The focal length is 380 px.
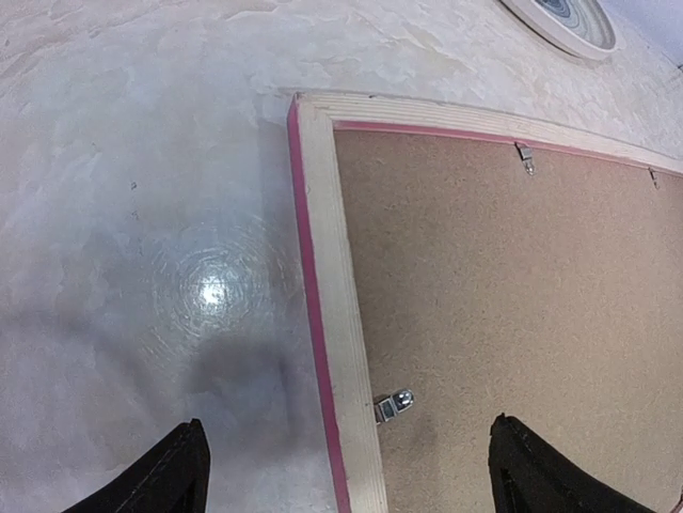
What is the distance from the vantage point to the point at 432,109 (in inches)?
6.49

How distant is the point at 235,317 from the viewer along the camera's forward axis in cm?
13.6

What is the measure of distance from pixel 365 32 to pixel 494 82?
3.52 inches

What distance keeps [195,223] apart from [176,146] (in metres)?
0.036

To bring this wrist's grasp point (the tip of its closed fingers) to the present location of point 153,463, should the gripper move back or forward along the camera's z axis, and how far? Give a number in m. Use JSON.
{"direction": "back", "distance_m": 0.025}

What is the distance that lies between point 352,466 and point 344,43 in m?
0.199

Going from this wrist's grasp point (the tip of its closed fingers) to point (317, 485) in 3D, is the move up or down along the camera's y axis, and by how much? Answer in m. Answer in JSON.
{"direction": "down", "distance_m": 0.039}

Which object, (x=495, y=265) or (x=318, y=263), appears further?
(x=495, y=265)

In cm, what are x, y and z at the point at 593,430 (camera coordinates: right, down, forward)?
(14.3, 9.8, 16.6)

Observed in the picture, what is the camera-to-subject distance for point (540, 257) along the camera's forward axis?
0.175 meters

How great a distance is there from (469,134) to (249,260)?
0.395ft

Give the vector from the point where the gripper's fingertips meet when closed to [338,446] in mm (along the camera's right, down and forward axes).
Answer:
(-3, 15, 27)

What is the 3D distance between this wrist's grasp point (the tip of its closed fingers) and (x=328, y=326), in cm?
4.3

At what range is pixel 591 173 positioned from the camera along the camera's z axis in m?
0.208

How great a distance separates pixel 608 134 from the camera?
0.249 meters

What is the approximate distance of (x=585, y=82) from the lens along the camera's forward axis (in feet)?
0.843

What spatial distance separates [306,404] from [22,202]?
145 mm

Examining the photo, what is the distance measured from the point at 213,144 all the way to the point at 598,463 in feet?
0.875

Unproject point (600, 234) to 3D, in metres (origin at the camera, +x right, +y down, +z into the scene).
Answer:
(0.160, -0.014, 0.196)

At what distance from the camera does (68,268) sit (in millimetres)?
120

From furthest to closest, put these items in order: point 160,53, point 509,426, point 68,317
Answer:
point 160,53 > point 68,317 > point 509,426

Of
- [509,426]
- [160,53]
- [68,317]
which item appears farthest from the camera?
[160,53]

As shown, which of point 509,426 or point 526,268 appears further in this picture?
point 526,268

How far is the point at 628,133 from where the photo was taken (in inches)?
10.42

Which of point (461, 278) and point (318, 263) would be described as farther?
point (461, 278)

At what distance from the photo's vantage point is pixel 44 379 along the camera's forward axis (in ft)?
0.352

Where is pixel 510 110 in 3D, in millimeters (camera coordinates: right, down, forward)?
(106, -93, 211)
